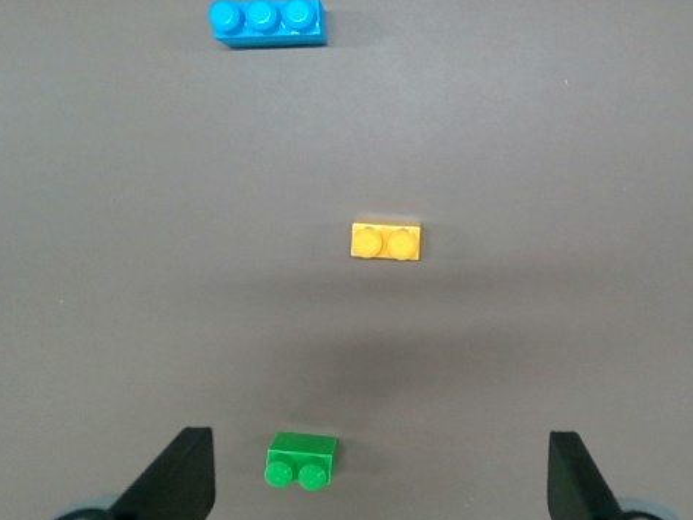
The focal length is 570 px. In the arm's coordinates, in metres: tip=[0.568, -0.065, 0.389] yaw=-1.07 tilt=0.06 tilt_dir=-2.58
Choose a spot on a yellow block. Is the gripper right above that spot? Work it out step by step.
Yellow block: at (375, 240)
Where the gripper would land: (407, 237)
Gap right in the image: about -0.029 m
Gap up in the image: about -0.001 m
Image right, in the arm's axes = (cos(yaw), sin(yaw)) = (cos(-1.07), sin(-1.07)) = (0.480, -0.877)
Image up, in the arm's axes = (-sin(yaw), cos(yaw)) = (0.877, 0.480)
Move = gap right * image right + gap up * image up = -0.029 * (0.480, -0.877) + (-0.001) * (0.877, 0.480) = (-0.015, 0.025) m
Target = tip + move = (0.568, -0.065) + (-0.015, 0.025) = (0.553, -0.040) m
Distance to move = sqrt((-0.015)^2 + 0.025^2) = 0.029 m
Lined up (within 0.02 m)? 0.029 >= 0.02, so no
